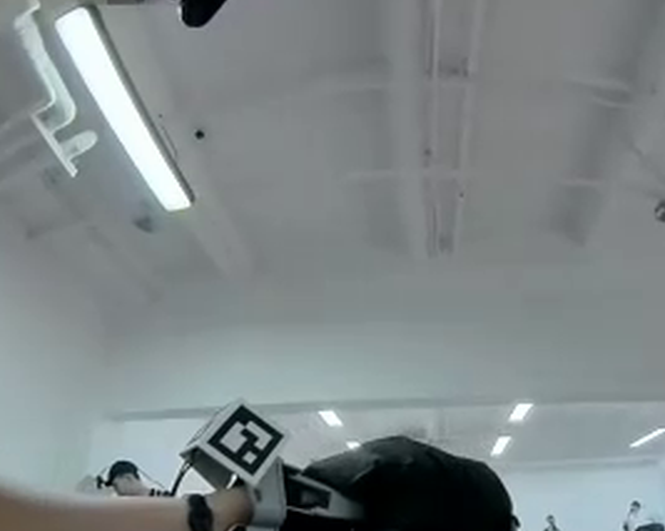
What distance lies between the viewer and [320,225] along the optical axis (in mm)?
3163

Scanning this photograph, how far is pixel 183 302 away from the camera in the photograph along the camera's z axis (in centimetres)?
343.5

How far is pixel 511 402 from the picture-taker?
222.9 cm

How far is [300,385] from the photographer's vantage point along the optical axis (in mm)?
2663

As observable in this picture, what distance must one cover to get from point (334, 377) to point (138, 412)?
5.262ft

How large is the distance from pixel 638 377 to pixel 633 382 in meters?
0.070

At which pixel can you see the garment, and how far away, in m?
[397,522], 0.302 m

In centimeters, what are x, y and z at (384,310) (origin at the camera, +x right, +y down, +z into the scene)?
(37.7, 32.3, 287.8)

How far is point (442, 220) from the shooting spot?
283.6 centimetres

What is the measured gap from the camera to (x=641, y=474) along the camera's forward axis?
138.16 inches

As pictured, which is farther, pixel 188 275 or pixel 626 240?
pixel 188 275

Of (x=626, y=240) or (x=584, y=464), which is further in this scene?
(x=584, y=464)

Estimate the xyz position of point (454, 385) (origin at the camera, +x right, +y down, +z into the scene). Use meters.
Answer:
(0.799, 0.784, 2.398)

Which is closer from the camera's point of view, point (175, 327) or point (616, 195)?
point (616, 195)

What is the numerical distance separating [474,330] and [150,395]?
99.55 inches

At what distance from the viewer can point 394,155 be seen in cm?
252.3

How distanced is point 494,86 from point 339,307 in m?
1.823

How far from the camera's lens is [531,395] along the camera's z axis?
2221mm
